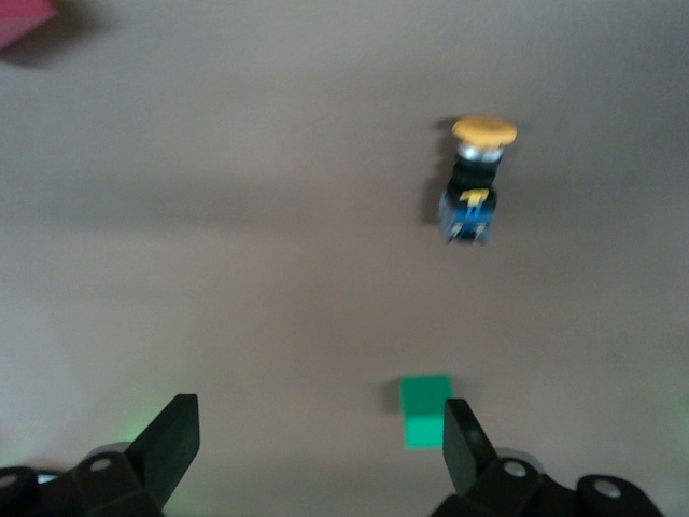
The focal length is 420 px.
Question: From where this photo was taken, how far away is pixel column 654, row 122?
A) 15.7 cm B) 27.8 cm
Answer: B

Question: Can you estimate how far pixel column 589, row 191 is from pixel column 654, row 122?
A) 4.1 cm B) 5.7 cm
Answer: B

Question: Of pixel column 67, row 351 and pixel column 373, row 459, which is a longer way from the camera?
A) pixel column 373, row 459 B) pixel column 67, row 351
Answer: A

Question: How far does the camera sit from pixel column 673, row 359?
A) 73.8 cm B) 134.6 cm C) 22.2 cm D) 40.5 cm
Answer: D

